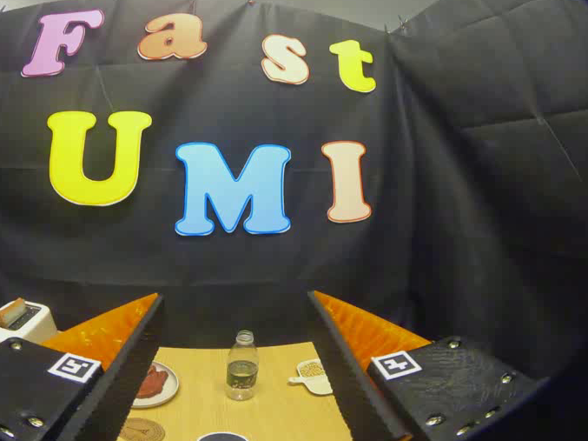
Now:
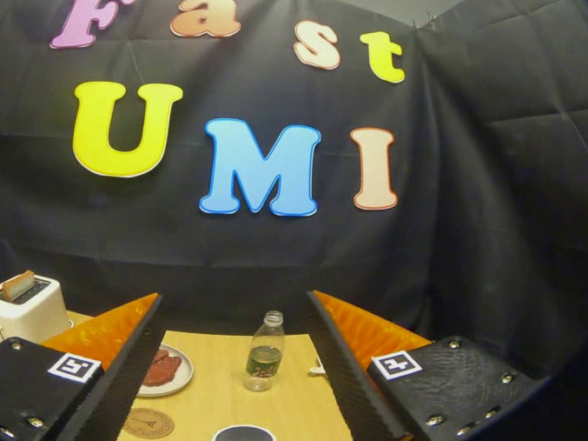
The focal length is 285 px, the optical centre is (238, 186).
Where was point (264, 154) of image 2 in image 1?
[235, 175]
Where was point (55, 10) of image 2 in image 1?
[24, 35]
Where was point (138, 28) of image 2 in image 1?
[106, 52]
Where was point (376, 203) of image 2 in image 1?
[350, 215]
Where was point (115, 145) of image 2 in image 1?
[89, 175]
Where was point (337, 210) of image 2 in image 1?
[311, 225]
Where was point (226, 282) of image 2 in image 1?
[206, 300]
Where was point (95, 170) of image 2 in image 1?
[72, 200]
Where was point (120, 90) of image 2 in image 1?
[90, 119]
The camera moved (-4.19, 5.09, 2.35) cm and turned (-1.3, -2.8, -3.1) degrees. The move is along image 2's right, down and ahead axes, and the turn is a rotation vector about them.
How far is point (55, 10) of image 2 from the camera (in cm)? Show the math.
In image 1: (24, 35)
Lens distortion: too large to triangulate
Depth ~ 69.8 cm
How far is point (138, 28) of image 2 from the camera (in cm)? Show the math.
In image 1: (106, 52)
Lens distortion: too large to triangulate
Depth ~ 77.9 cm
